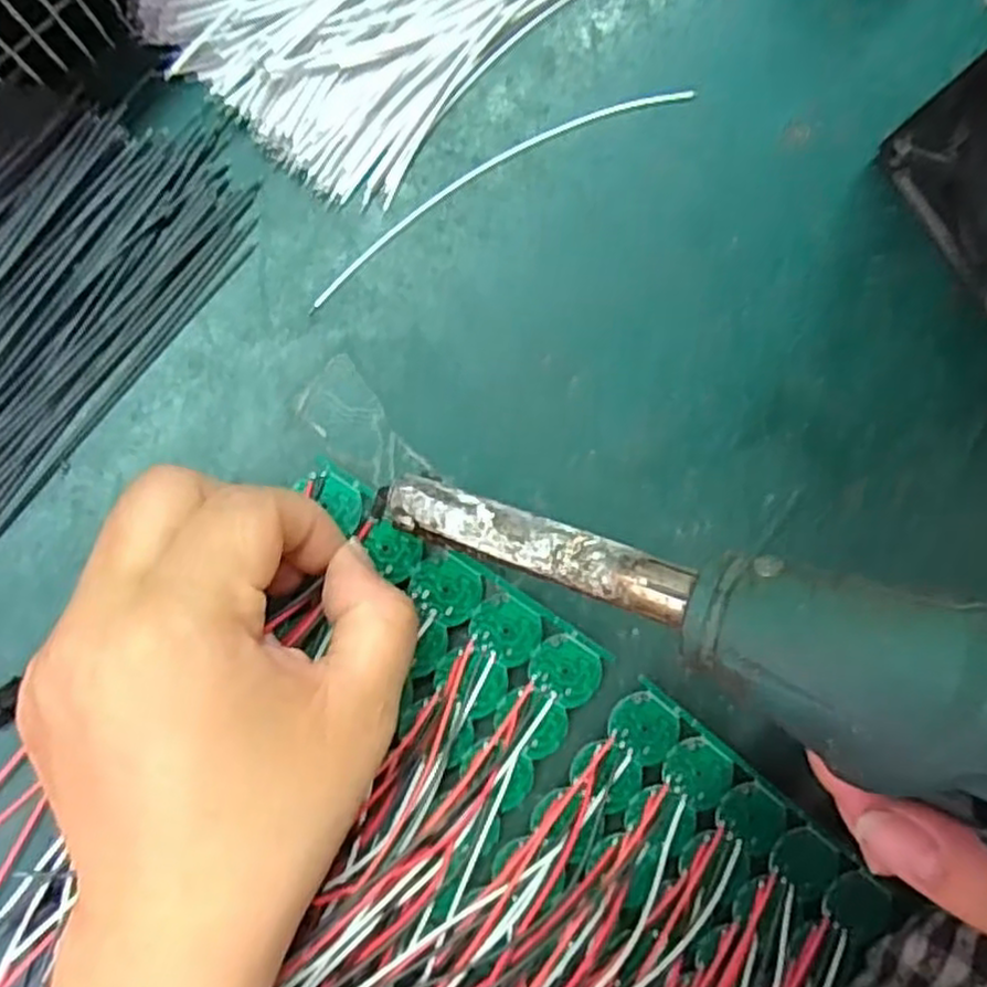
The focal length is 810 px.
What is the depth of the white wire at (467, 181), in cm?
25.1
